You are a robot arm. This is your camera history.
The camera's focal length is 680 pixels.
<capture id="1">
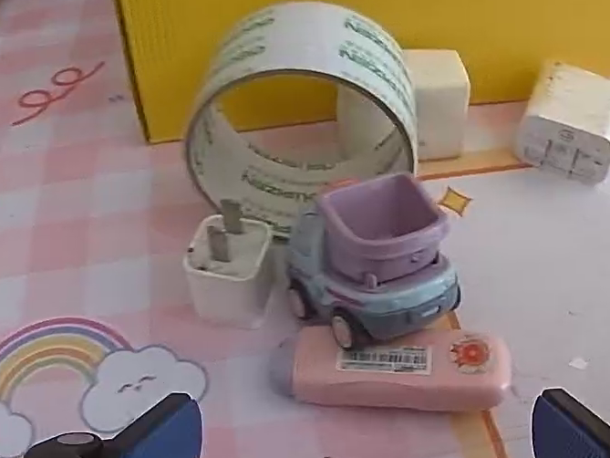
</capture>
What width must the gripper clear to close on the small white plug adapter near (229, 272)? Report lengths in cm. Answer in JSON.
{"answer_cm": 3.2}
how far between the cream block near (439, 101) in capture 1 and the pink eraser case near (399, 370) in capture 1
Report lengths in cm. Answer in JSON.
{"answer_cm": 12.4}
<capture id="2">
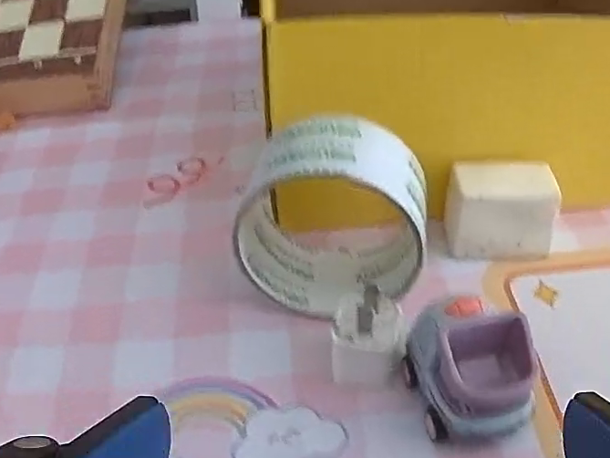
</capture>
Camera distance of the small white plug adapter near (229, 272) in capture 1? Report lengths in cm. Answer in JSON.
{"answer_cm": 22.0}
